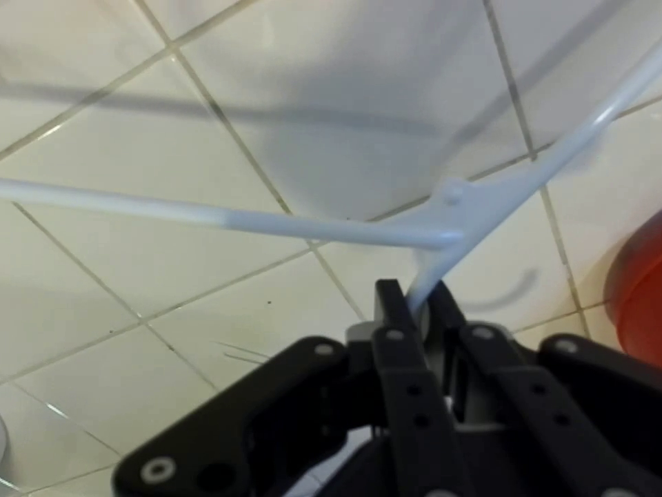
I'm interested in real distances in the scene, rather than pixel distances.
The distance from the spot at pixel <21, 379> to the spot at pixel <70, 308> is 8.2 cm.
From the look of it, the spot at pixel <187, 129> is 21.5 cm from the camera.
Comparing how far the spot at pixel <70, 308> and the spot at pixel <574, 88> are from the camera, the farther is the spot at pixel <70, 308>.
